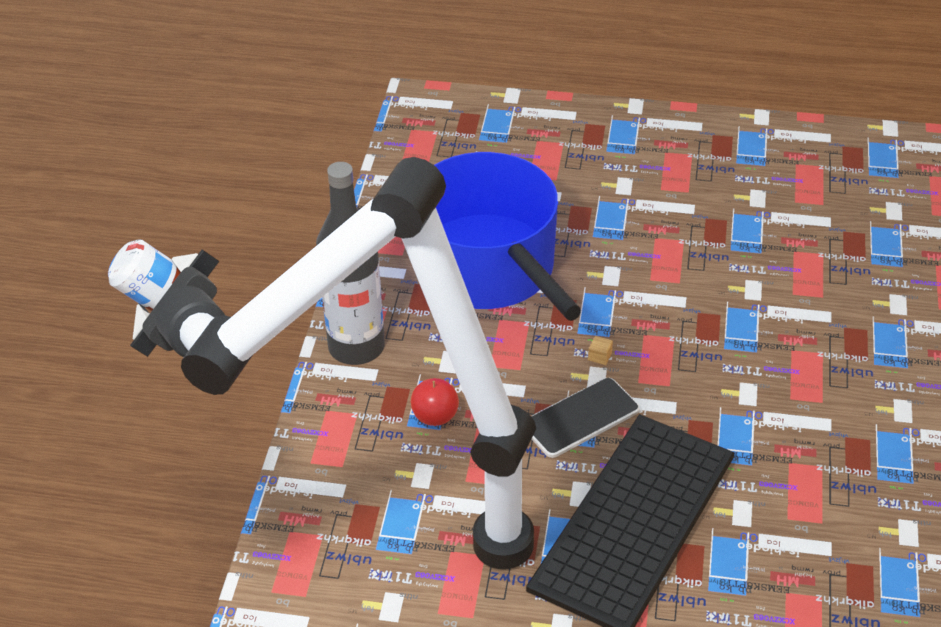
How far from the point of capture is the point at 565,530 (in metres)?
1.844

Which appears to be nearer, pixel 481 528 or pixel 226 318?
pixel 226 318

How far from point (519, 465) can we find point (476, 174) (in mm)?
609

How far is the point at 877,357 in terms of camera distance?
205.5 cm

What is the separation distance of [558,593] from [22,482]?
4.843 feet

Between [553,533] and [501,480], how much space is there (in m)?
0.166

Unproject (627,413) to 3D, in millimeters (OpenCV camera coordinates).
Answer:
(199, 127, 1980)

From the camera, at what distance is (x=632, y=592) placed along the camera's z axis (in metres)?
1.777

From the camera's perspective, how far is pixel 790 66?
150.13 inches

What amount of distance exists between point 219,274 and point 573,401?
1.490 meters

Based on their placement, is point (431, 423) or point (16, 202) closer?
point (431, 423)

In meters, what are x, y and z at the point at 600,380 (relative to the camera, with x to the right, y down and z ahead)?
(0.168, 0.087, 2.022)

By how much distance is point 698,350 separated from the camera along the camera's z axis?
2068 mm

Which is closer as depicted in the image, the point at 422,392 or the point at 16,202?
the point at 422,392

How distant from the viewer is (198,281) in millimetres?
1669

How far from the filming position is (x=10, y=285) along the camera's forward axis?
330.3cm

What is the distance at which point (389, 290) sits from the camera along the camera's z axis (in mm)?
2158
